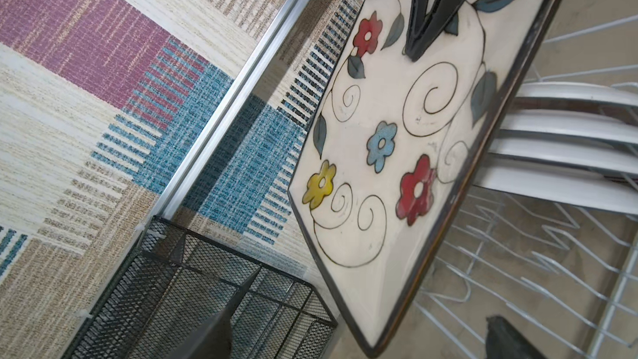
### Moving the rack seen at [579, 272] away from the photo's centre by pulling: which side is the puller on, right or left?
right

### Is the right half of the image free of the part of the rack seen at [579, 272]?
no

